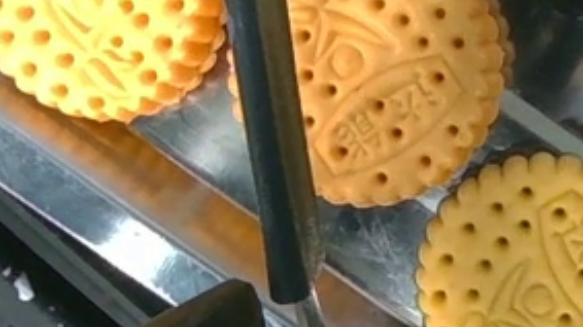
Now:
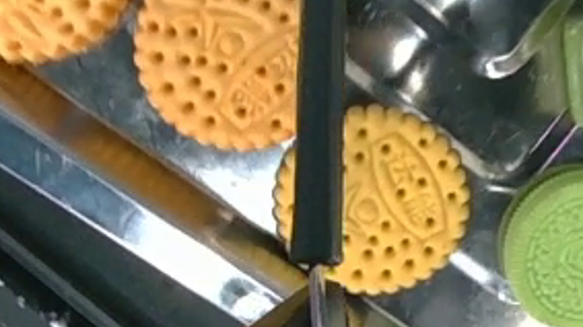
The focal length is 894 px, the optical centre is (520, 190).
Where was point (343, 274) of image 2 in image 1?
out of view
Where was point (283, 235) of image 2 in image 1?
out of view
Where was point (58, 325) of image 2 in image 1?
out of view
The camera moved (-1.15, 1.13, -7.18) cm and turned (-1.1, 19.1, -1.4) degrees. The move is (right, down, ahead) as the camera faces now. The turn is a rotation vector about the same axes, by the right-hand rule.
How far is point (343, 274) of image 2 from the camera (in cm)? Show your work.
Match in image 1: out of view, so can't triangulate
Depth: about 23.0 cm
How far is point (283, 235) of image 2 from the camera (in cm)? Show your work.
Match in image 1: out of view, so can't triangulate
Depth: about 22.9 cm
